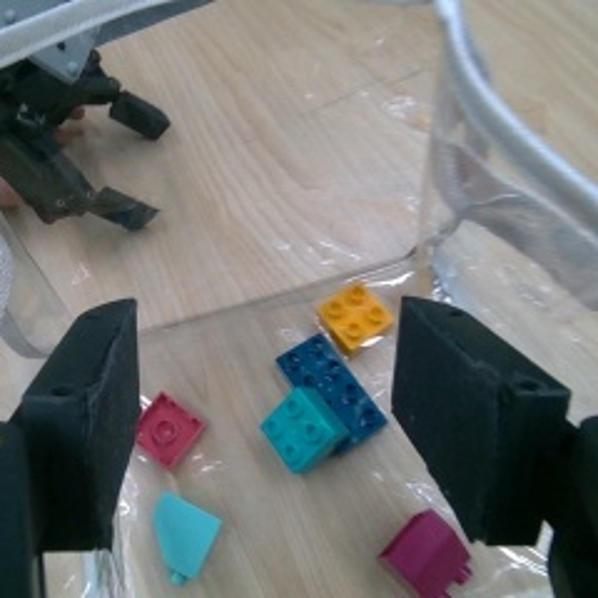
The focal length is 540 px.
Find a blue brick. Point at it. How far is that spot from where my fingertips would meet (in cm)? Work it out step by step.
Where the fingertips would meet: at (263, 330), depth ≈ 11.2 cm
Blue brick: at (312, 365), depth ≈ 30.5 cm
Ahead = object depth - fingertip depth = 30.5 - 11.2 = 19.3 cm
Right of the fingertips ≈ 4.3 cm
Down from the fingertips ≈ 3.1 cm
Straight-line distance = sqrt(ahead^2 + right^2 + down^2) = sqrt(19.3^2 + 4.3^2 + 3.1^2) = 20.0 cm
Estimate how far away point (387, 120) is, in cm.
39.3
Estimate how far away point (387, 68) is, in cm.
41.6
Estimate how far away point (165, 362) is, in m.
0.325
